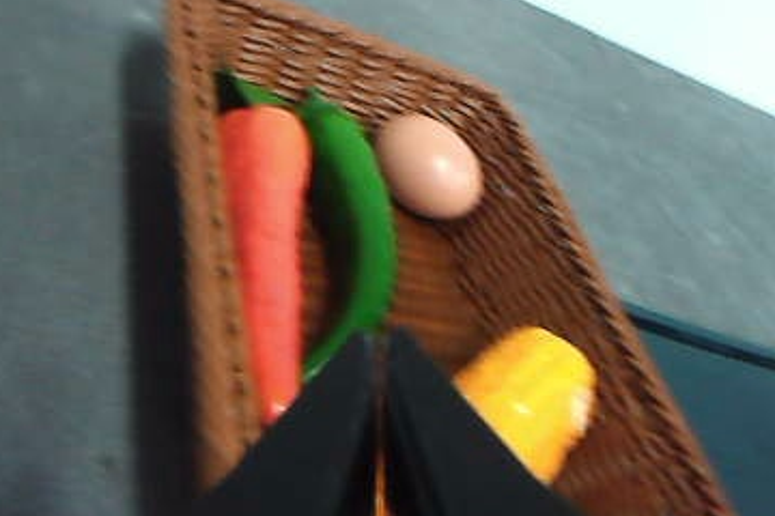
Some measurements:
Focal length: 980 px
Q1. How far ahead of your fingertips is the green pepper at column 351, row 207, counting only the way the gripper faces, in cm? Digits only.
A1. 26.8

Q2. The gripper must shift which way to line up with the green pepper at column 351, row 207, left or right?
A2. left

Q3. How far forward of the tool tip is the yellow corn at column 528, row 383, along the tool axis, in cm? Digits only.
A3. 18.6

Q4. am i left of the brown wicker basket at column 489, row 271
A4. Yep

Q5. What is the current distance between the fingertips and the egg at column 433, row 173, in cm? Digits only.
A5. 34.2

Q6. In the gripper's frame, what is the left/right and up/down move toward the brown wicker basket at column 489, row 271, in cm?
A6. right 5.0 / down 15.4

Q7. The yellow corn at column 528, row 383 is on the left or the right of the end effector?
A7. right

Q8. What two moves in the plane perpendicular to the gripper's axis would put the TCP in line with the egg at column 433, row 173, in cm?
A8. right 2.4 / down 11.4

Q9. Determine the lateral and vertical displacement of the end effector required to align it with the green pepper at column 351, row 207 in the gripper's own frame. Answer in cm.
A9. left 1.3 / down 10.7

